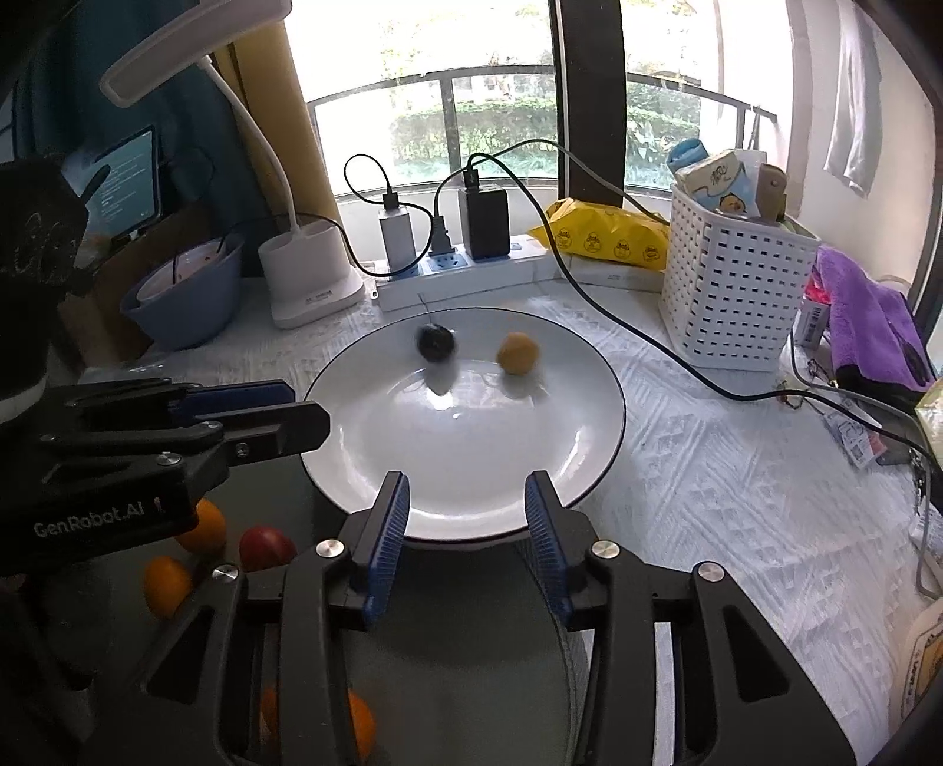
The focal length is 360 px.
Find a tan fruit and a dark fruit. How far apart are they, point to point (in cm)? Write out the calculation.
Tan fruit: at (517, 352), depth ≈ 22.3 cm
Dark fruit: at (435, 343), depth ≈ 23.6 cm
Offset across the image ≈ 5.3 cm
Depth offset = 23.6 − 22.3 = 1.3 cm
Straight-line distance = √(offset across the image² + depth offset²) = √(5.3² + 1.3²) = 5.5 cm
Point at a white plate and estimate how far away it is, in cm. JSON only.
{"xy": [590, 377], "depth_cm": 20.5}
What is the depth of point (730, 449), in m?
0.173
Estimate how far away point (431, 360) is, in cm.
24.5
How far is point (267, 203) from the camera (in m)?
0.348
